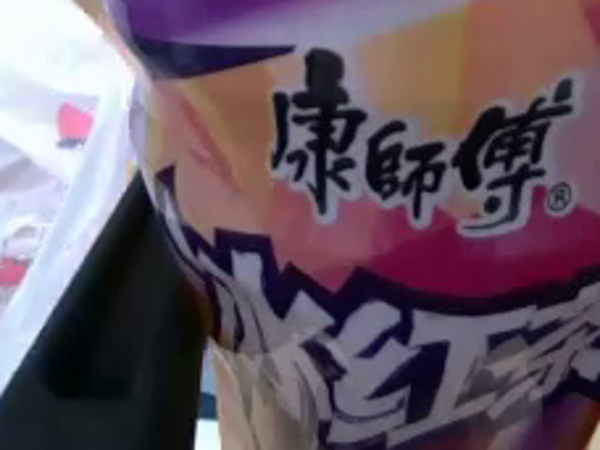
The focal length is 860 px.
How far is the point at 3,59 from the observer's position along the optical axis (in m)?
0.473

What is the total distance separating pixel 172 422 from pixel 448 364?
0.027 meters

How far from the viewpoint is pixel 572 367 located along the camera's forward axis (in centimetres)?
8.6

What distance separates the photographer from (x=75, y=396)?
85mm

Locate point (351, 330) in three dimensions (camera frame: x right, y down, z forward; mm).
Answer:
(5, 10, 80)

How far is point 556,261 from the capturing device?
0.076m

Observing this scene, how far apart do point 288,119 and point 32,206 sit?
1.822ft

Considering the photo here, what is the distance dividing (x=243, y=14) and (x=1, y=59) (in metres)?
0.446

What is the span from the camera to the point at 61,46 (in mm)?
447

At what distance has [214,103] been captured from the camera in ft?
0.231

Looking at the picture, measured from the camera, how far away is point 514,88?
0.065 m

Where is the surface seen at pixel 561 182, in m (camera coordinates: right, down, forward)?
(0.022, -0.004, 0.071)

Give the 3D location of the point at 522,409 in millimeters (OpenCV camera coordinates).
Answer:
(23, 19, 87)

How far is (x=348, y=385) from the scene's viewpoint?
8.4cm

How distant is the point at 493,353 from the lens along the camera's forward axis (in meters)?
0.081

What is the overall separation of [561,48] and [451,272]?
0.022 metres

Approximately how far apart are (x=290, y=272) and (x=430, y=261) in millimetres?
13
